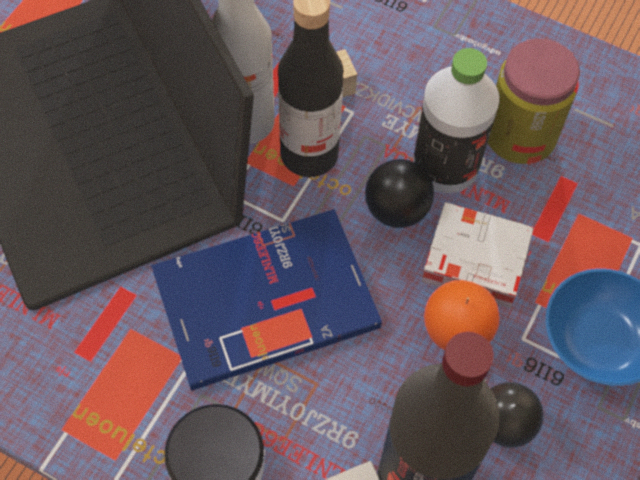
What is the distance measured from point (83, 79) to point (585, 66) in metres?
0.533

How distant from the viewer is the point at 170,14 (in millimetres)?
974

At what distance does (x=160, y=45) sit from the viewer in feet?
3.440

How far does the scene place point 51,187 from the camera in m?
1.036

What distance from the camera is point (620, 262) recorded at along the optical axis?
3.351ft

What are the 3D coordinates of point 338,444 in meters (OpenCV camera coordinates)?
(0.016, 0.181, 0.932)

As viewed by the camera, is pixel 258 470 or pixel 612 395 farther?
pixel 612 395

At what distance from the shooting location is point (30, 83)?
1.093 metres

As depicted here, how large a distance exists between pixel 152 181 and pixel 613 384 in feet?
1.562

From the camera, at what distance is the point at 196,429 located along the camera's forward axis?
90.0cm

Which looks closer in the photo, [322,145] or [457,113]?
[457,113]

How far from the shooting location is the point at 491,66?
1.128 meters

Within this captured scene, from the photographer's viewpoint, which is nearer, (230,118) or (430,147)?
(230,118)

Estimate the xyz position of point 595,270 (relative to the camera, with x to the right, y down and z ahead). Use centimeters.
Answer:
(25.7, 2.8, 98.1)

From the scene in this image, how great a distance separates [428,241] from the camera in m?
1.028

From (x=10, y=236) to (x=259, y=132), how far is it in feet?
0.866

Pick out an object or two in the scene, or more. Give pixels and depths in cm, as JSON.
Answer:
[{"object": "jar", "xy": [533, 100], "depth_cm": 97.5}, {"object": "laptop", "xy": [116, 141], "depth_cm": 106.0}]

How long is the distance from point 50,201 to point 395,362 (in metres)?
0.370
